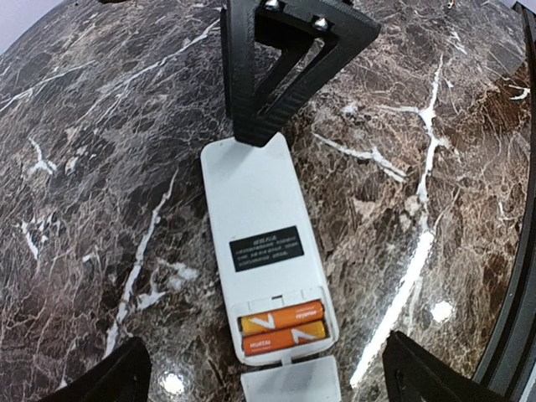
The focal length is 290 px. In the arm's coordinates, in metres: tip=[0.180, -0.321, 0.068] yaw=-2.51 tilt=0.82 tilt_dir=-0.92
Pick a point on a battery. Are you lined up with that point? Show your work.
Battery: pixel (260, 343)
Where the gripper would land, going straight down: (269, 343)
Gap right in the image ~ -0.005 m
Gap up in the image ~ 0.000 m
Image right, in the arm's axes = (cos(yaw), sin(yaw)) = (cos(-2.51), sin(-2.51)) = (-0.807, -0.590)
Image up, in the arm's axes = (-sin(yaw), cos(yaw)) = (0.590, -0.807)
Move = gap right * image right + gap up * image up = -0.005 * (-0.807, -0.590) + 0.000 * (0.590, -0.807) = (0.004, 0.003) m
New position = tip + move = (0.180, -0.321) + (0.004, 0.003) = (0.184, -0.318) m
Length of the move = sqrt(0.004**2 + 0.003**2) = 0.005 m
Lined up (within 0.02 m)? 0.005 < 0.02, so yes
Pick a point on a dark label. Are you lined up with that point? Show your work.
Dark label: pixel (255, 251)
Where the gripper would land, going straight down: (269, 343)
Gap right in the image ~ -0.006 m
Gap up in the image ~ 0.048 m
Image right, in the arm's axes = (cos(yaw), sin(yaw)) = (cos(-2.51), sin(-2.51)) = (-0.807, -0.590)
Image up, in the arm's axes = (-sin(yaw), cos(yaw)) = (0.590, -0.807)
Move = gap right * image right + gap up * image up = -0.006 * (-0.807, -0.590) + 0.048 * (0.590, -0.807) = (0.033, -0.035) m
New position = tip + move = (0.180, -0.321) + (0.033, -0.035) = (0.213, -0.356) m
Length of the move = sqrt(0.033**2 + (-0.035)**2) = 0.048 m
Lined up (within 0.02 m)? 0.048 >= 0.02, so no
